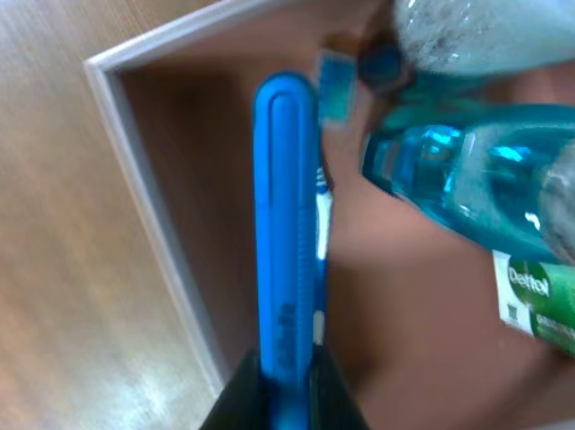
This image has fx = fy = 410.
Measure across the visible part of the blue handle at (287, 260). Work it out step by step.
Actual size ≈ 1.0 cm
Opposite edges: (257, 260), (316, 260)
Size in the image = 316 - 257 = 59 px
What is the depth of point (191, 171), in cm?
21.5
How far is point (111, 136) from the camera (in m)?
0.238
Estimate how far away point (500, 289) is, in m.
0.222
